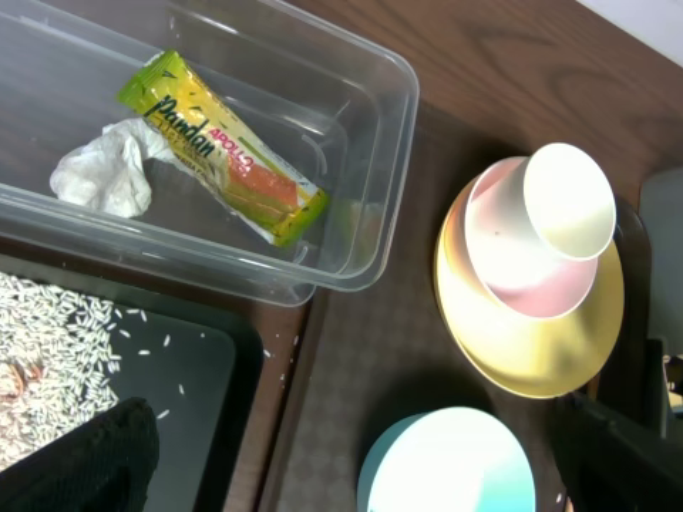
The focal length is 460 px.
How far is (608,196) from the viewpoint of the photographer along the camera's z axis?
302mm

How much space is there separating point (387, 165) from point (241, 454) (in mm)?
196

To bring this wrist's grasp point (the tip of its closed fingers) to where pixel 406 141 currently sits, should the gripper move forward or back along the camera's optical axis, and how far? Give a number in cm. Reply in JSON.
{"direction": "forward", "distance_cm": 14.6}

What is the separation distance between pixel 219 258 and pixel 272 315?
0.349 ft

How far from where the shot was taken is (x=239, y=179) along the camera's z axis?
0.297 metres

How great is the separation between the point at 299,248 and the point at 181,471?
15.4 centimetres

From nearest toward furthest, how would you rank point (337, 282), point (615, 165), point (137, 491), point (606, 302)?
point (137, 491)
point (337, 282)
point (606, 302)
point (615, 165)

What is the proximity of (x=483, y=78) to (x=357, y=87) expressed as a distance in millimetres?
185

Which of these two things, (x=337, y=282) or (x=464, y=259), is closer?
(x=337, y=282)

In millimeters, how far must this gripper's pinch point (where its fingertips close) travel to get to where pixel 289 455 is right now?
223

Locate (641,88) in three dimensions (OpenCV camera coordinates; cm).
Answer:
(31.9, -17.8, 48.1)

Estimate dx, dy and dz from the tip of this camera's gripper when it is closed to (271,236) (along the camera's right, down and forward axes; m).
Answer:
(-0.046, -0.046, 0.200)

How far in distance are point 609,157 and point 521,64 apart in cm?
12.8

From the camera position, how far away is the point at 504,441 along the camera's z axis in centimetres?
30.6

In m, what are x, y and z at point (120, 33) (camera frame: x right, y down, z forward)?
(-0.142, -0.142, 0.296)

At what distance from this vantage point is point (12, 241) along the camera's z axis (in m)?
0.261

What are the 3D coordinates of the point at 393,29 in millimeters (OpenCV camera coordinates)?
(43, -188, 382)

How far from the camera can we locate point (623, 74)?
474 mm

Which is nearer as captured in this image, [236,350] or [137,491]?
[137,491]

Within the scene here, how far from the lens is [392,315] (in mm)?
336

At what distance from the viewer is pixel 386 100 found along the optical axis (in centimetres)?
26.5

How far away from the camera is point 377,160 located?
260 millimetres

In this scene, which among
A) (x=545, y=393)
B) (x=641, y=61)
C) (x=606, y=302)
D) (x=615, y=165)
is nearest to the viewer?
(x=545, y=393)

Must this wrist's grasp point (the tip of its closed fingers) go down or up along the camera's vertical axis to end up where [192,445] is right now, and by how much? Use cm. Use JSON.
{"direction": "down", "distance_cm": 8.0}

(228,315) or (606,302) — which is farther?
(606,302)

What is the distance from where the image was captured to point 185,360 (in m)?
0.285

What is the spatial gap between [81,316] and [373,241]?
176 mm
